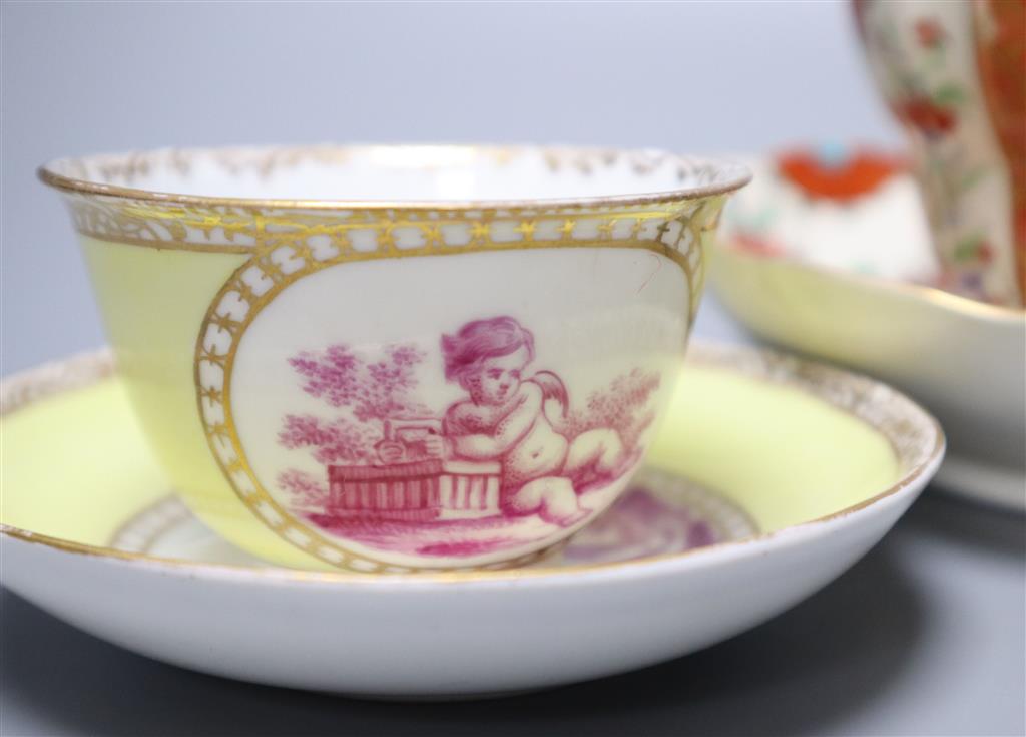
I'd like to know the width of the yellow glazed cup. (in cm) 6.6 cm
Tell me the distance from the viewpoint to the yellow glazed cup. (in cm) 21.7 cm
